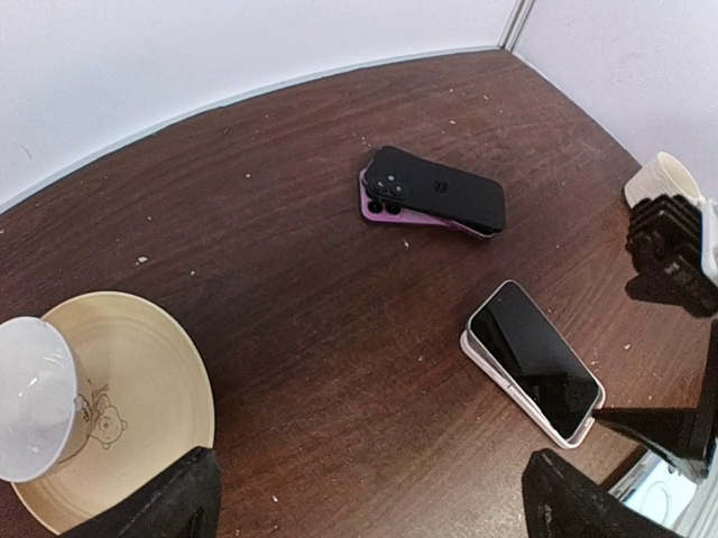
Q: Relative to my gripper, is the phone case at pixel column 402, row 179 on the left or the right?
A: right
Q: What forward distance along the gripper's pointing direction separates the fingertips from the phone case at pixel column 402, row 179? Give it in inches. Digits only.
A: 12.4
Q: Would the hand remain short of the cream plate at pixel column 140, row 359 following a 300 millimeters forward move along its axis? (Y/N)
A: N
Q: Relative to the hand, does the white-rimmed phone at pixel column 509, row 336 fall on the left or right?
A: right
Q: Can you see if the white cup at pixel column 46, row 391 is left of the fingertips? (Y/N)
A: Y
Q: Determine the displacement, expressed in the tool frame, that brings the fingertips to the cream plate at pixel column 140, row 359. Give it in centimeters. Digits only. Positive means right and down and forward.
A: (-18.4, 7.7, 14.6)
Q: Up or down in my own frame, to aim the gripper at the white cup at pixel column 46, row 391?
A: down
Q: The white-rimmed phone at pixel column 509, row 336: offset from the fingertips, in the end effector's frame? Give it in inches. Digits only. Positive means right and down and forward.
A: (4.6, 3.2, 7.7)
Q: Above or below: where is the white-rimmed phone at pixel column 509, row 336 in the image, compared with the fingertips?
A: above
